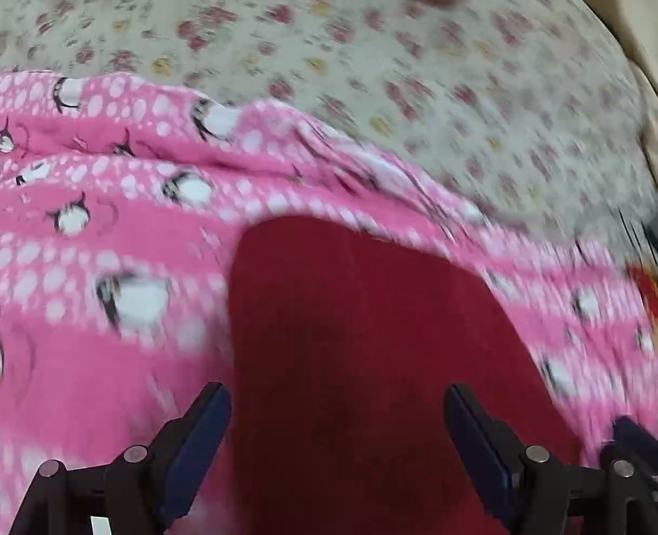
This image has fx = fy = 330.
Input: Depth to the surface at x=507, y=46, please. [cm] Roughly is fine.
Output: 34cm
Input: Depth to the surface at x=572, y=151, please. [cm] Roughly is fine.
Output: 43cm
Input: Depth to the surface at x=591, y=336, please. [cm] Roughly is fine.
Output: 36cm
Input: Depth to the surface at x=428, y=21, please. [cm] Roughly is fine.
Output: 33cm
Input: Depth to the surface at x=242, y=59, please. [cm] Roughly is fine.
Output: 30cm
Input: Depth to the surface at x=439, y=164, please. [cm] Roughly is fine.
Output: 37cm
